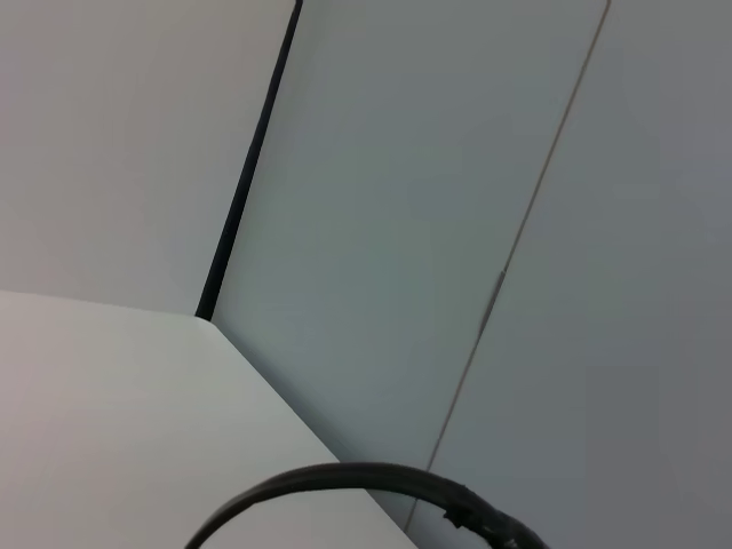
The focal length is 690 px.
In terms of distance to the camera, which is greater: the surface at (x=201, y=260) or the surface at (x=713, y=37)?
I think the surface at (x=201, y=260).
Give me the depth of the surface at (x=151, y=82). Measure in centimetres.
Its depth is about 68.7 cm.
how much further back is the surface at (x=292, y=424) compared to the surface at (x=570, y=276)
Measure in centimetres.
17.8 cm.
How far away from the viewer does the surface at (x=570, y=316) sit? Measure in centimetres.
It's 39.1 cm away.
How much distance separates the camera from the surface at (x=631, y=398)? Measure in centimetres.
Its depth is about 35.6 cm.
